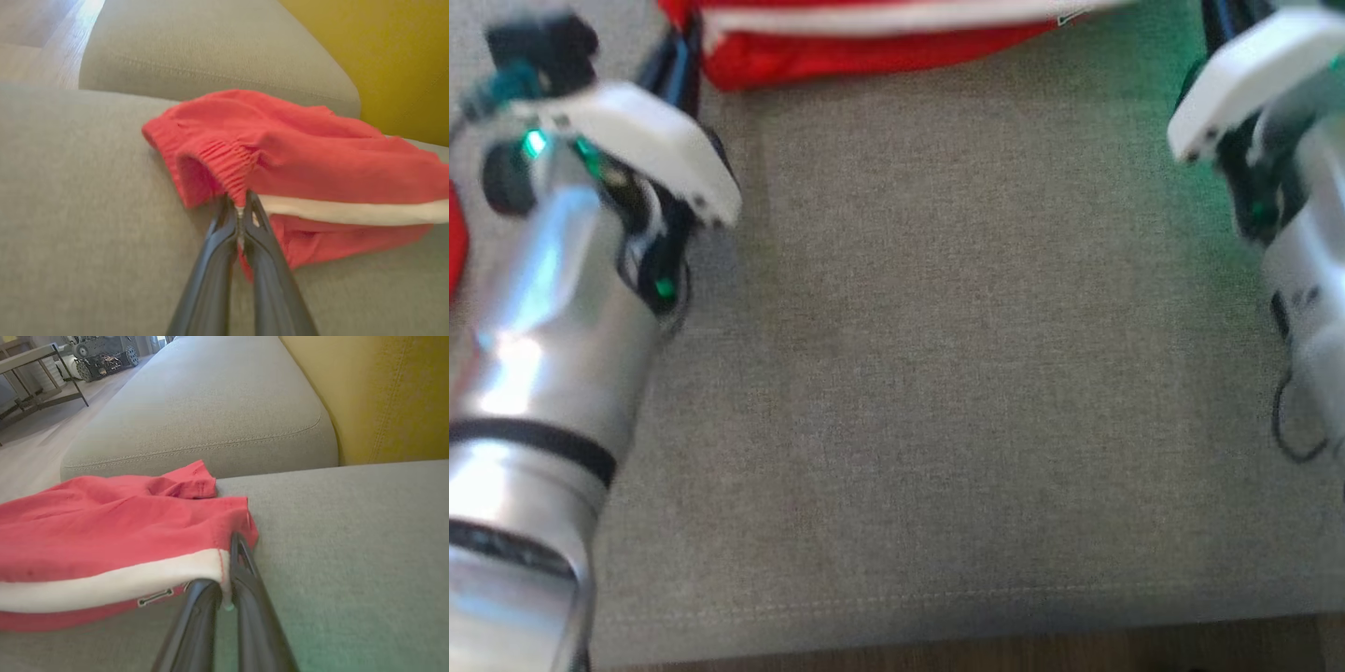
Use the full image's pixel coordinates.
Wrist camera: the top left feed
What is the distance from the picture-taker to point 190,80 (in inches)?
14.52

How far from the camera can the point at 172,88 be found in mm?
364

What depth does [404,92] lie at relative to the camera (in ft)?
1.475

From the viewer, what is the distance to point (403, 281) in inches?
5.79

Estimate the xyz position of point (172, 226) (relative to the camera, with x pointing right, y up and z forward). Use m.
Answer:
(-0.031, -0.036, 0.138)

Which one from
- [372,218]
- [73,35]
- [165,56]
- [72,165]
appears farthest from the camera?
[73,35]

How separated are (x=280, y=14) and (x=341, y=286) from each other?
2.682 feet

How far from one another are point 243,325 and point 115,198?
0.103 meters

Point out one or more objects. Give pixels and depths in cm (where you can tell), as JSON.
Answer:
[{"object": "garment", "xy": [314, 154]}, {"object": "yellow upholstered backrest", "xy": [431, 61], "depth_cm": 40.1}]

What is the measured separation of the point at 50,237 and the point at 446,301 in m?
0.259

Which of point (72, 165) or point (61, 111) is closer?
point (72, 165)

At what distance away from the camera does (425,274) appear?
156mm

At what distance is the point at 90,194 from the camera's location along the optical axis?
0.465 ft

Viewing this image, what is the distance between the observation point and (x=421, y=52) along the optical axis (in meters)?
0.409

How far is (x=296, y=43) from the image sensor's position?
0.560m

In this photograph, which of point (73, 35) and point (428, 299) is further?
point (73, 35)

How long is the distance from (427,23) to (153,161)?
556 millimetres

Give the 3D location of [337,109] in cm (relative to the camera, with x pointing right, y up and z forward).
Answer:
(25.1, 13.1, 49.2)
